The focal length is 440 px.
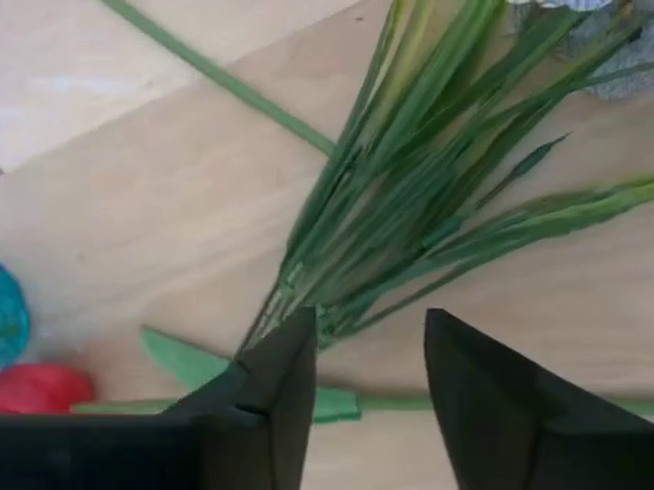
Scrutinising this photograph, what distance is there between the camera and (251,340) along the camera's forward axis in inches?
6.47

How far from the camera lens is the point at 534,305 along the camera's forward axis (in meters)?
0.139

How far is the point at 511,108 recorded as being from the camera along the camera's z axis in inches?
5.12

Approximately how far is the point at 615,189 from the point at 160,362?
0.172 metres

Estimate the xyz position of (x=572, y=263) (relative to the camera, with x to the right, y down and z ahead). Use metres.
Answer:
(0.077, 0.006, 0.135)

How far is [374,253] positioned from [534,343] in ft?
0.196

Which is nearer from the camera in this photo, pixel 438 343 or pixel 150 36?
pixel 438 343

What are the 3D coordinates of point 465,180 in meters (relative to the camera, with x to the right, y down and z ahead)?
(0.043, -0.020, 0.134)

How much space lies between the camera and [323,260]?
144 mm

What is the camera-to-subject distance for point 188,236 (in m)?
0.166

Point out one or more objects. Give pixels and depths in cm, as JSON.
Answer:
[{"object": "green stalks", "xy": [398, 177], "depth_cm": 13.7}]

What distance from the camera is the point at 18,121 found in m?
0.179

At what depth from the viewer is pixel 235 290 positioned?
0.536ft

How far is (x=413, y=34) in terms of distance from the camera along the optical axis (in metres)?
0.139

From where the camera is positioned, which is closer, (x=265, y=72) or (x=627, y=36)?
(x=627, y=36)

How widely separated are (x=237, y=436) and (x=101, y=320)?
161 mm

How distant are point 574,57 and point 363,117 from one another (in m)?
0.064

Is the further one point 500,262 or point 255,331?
point 255,331
